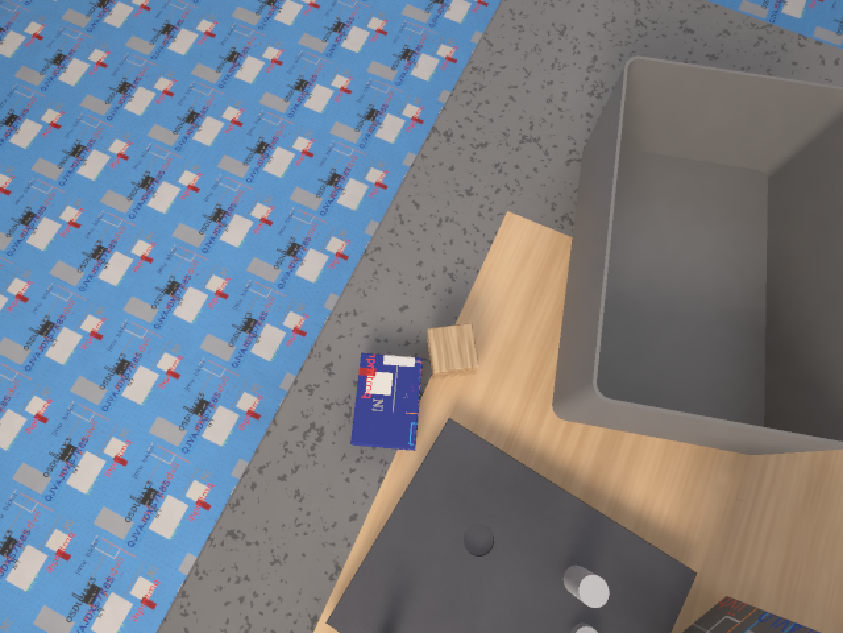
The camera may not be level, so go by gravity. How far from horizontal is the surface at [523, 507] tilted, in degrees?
0
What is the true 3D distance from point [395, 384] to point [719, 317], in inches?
8
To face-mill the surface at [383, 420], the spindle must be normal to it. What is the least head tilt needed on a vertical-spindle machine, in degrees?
0
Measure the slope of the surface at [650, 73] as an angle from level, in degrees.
90
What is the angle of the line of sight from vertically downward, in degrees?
16
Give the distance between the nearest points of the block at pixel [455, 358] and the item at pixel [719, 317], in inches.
2
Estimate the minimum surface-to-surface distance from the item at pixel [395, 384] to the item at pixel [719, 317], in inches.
3
